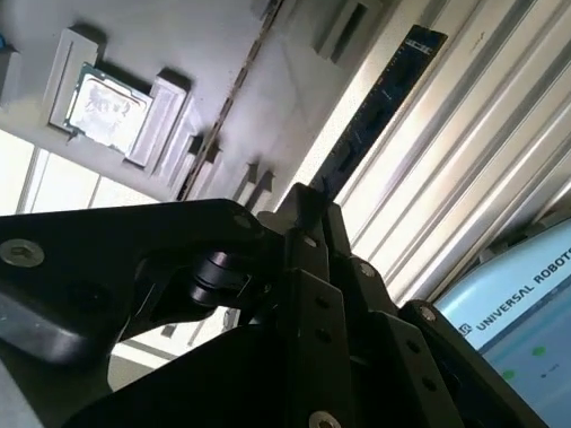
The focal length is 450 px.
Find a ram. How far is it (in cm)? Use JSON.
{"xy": [380, 111], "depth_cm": 14.0}
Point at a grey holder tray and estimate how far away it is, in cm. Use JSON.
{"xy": [161, 26], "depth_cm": 22.8}
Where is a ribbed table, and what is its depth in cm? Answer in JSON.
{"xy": [521, 106], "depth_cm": 26.1}
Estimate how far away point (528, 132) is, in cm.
26.8
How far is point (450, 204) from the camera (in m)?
0.29
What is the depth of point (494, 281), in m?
0.28
